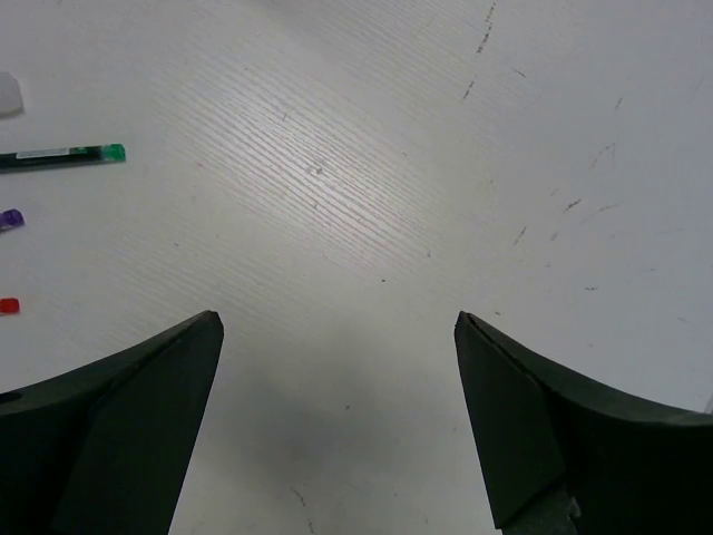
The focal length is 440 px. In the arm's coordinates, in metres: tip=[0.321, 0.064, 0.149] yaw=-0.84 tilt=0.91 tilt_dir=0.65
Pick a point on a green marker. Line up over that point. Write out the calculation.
Green marker: at (28, 161)
Going straight down, the gripper lands at: (325, 302)
Error right in the image ≈ -0.181 m
Error up in the image ≈ 0.086 m
Image right, in the arm's axes = (cos(yaw), sin(yaw)) = (cos(-0.84), sin(-0.84)) = (0.667, -0.745)
Image up, in the arm's axes = (-sin(yaw), cos(yaw)) = (0.745, 0.667)
Move = error right × image right + error up × image up = -0.181 × (0.667, -0.745) + 0.086 × (0.745, 0.667) = (-0.057, 0.192) m
New position = tip + move = (0.321, 0.064) + (-0.057, 0.192) = (0.264, 0.256) m
Distance to move = √((-0.057)² + 0.192²) = 0.200 m
Lined up before moving (within 0.02 m)? 0.200 ≥ 0.02, so no
